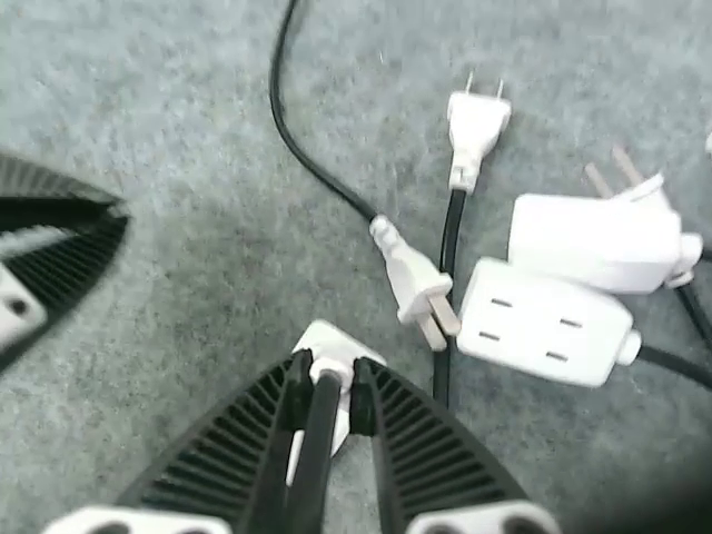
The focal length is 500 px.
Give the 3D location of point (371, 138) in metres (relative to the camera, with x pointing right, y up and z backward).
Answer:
(0.008, 0.049, -0.200)

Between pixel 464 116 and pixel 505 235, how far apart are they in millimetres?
47

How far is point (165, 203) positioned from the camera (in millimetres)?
207

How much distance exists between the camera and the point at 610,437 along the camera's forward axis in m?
0.175

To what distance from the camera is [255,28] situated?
0.698 ft

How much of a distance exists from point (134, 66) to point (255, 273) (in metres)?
0.107

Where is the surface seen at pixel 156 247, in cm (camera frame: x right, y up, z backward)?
(-7.8, 0.6, -20.3)

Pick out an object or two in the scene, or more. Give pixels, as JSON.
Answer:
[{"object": "loose plug", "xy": [414, 278]}, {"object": "white held plug", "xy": [332, 348]}]

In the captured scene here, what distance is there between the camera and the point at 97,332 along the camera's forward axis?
0.197 metres

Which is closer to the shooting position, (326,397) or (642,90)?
(326,397)

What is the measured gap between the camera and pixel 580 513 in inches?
6.75

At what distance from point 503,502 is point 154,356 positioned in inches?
6.00

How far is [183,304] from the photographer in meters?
0.198

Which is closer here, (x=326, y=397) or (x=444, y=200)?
(x=326, y=397)

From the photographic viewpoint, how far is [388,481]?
8.6 cm

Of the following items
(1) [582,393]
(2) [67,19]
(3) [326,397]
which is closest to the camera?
(3) [326,397]

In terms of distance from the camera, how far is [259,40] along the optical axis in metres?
0.212

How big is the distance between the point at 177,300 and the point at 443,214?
109 millimetres
